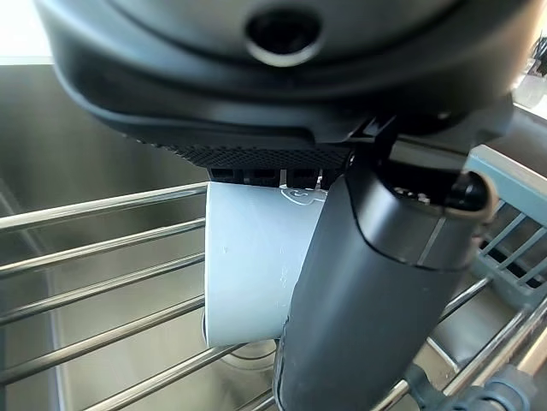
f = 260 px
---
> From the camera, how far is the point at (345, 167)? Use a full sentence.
Relative to the camera, the point at (345, 167) sits at a depth of 8 cm.
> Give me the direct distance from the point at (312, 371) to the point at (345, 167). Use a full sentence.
In the real scene, the point at (312, 371) and the point at (345, 167) are separated by 6 cm, point to point.
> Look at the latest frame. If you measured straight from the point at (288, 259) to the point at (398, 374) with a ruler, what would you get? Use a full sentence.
The estimated distance from the point at (398, 374) to the point at (288, 259) is 5 cm.
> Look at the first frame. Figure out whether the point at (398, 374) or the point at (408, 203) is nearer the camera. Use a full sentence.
Comparing the point at (408, 203) with the point at (398, 374), the nearer to the camera is the point at (408, 203).
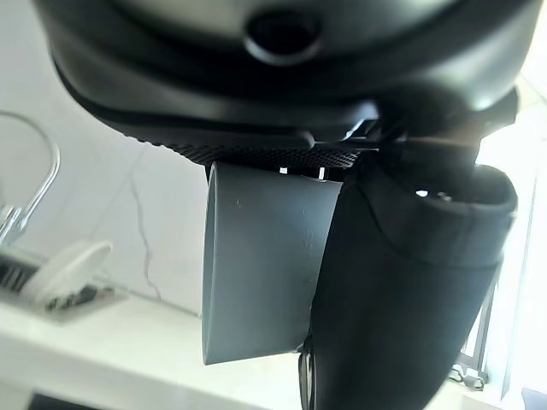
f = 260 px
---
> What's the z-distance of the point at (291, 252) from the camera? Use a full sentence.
Along the camera's viewing axis, the point at (291, 252) is 9 cm out.
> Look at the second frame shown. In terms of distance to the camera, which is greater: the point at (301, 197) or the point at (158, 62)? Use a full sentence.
Comparing the point at (158, 62) and the point at (301, 197), the more distant object is the point at (301, 197).
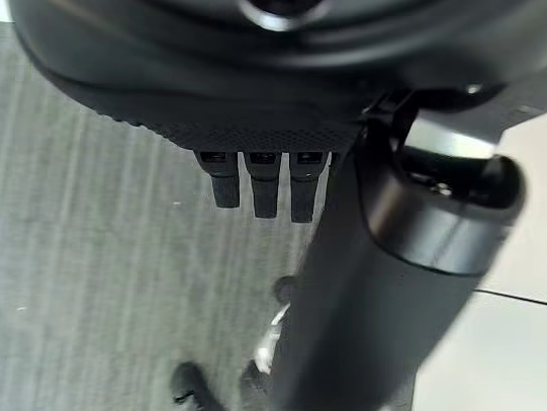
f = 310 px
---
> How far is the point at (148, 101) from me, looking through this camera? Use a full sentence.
The point at (148, 101) has a depth from the camera of 6 cm.
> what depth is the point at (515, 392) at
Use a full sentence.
In camera coordinates, the point at (515, 392) has a depth of 31 cm.
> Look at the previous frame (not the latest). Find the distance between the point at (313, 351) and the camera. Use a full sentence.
The depth at the point at (313, 351) is 8 cm.
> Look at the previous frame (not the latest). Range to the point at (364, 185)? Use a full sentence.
The estimated depth of the point at (364, 185) from the camera is 6 cm.
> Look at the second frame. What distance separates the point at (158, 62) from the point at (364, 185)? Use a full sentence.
A string stretched from the point at (158, 62) to the point at (364, 185) would measure 5 cm.
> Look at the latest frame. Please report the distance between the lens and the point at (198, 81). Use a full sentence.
The camera is separated from the point at (198, 81) by 5 cm.
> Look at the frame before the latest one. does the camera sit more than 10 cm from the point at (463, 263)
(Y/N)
N
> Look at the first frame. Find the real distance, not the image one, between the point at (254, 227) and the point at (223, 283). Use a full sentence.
A string stretched from the point at (254, 227) to the point at (223, 283) would measure 2 cm.
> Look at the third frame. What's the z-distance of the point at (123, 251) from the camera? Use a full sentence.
From where the picture was taken, the point at (123, 251) is about 59 cm away.
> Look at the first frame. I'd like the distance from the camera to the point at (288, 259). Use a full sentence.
The point at (288, 259) lies at roughly 10 cm from the camera.
